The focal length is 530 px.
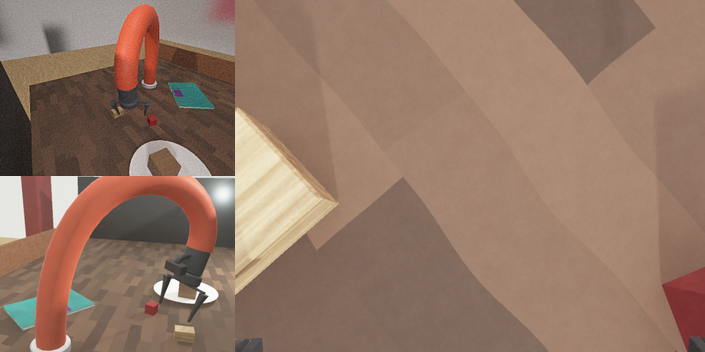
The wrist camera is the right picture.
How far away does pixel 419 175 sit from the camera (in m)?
0.161

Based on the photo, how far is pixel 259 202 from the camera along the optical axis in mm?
128

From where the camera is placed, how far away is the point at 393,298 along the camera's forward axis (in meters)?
0.156

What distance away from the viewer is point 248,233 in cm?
12.7

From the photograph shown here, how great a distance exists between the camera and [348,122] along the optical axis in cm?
16.0

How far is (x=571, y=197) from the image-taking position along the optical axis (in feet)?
0.540

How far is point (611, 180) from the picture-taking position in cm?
16.7

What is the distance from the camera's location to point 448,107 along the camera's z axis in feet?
0.537

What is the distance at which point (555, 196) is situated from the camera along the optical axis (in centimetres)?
16.4
